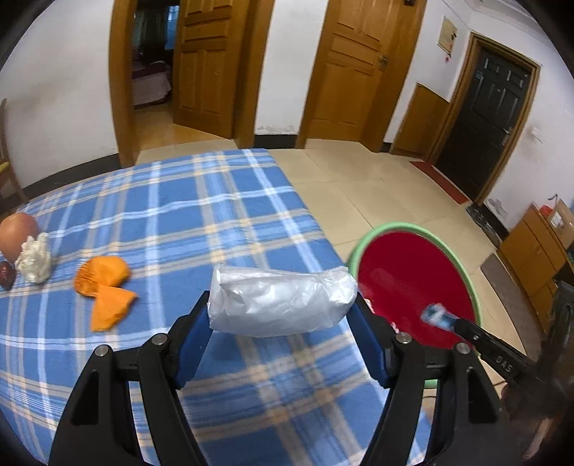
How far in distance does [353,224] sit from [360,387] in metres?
1.088

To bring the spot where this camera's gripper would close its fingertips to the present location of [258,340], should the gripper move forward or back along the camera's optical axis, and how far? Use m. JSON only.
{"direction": "forward", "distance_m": 0.028}

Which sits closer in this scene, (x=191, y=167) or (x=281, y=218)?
(x=281, y=218)

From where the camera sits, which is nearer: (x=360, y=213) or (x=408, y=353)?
(x=408, y=353)

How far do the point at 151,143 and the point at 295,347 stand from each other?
1968 millimetres

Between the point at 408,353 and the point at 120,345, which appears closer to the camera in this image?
the point at 408,353

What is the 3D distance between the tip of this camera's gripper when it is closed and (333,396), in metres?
0.095

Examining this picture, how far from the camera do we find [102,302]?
13.3 cm

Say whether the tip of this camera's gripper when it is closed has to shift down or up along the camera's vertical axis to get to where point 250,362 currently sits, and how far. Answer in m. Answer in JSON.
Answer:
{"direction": "down", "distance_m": 0.059}

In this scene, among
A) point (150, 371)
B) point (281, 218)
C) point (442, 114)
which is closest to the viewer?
point (150, 371)

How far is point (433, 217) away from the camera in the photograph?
1399mm

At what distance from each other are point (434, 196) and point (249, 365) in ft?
6.986

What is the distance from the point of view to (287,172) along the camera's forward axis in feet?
4.628

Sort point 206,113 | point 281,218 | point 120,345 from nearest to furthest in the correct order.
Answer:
point 120,345 < point 281,218 < point 206,113

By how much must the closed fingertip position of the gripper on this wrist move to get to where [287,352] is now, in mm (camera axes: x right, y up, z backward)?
(2, -55, -25)

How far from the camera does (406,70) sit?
132.8 centimetres

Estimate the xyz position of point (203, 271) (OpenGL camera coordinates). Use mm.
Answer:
(-74, -32, -191)

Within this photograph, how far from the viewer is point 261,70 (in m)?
1.104

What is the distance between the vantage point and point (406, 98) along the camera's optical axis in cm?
159.5

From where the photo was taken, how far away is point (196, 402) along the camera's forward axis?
4.56 inches

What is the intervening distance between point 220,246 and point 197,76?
1.894 m

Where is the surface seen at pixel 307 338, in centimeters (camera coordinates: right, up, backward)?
(1.9, -8.2, -16.5)

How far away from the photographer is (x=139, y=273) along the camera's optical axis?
175 mm

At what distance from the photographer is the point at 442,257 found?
305 mm

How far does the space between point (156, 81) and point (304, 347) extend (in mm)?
3375

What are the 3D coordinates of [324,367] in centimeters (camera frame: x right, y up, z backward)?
(3.1, -10.2, -15.0)

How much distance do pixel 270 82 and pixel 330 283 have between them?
151.3 centimetres
